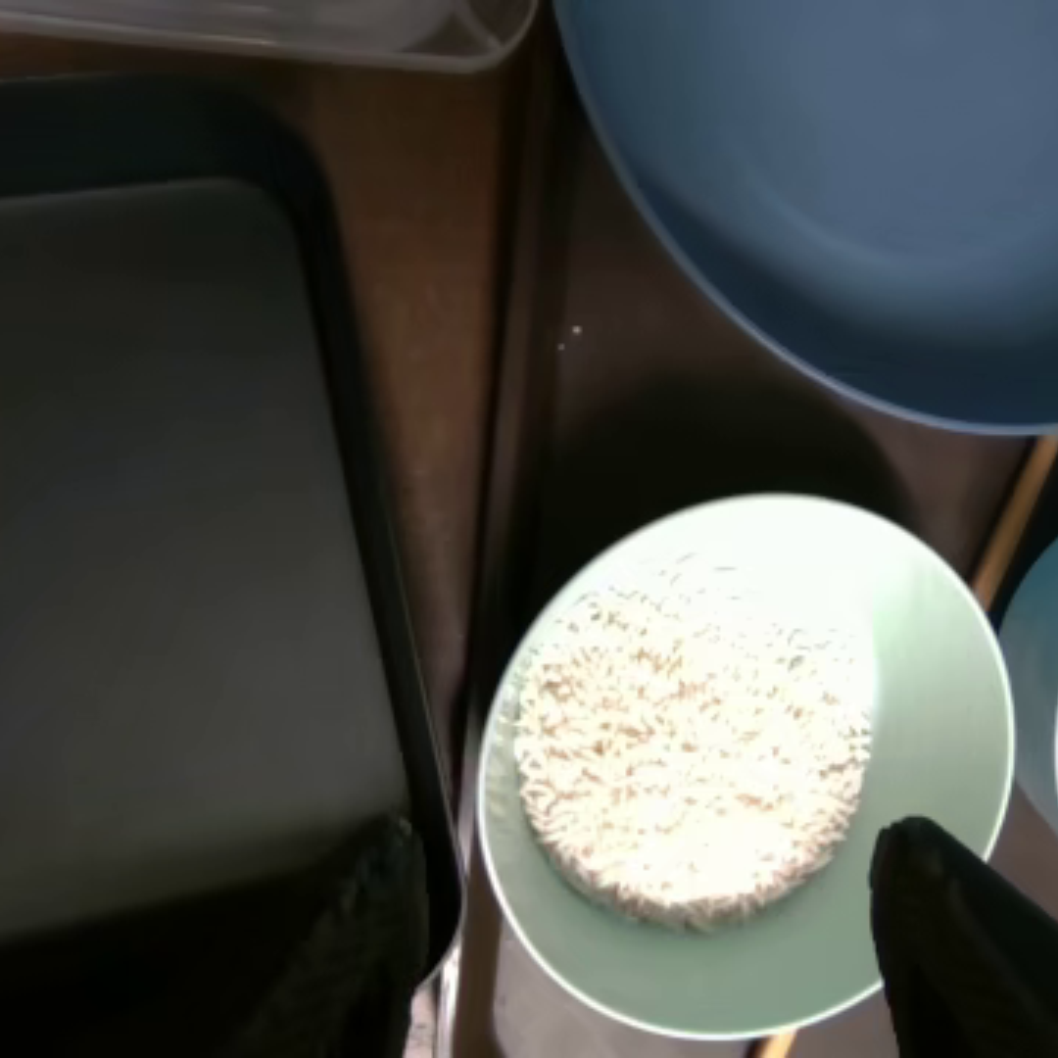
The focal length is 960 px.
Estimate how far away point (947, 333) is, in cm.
23.9
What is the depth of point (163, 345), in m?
0.206
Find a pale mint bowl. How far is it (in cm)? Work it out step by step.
Pixel: (739, 983)
Edge pixels: (558, 983), (922, 543)
Size in pixels = sqrt((922 - 558)^2 + (983 - 543)^2) = 571 px
True size ≈ 12.1 cm
Depth = focal length * true size / size in pixels = 960 * 12.1 / 571 = 20.3 cm
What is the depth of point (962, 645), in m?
0.213
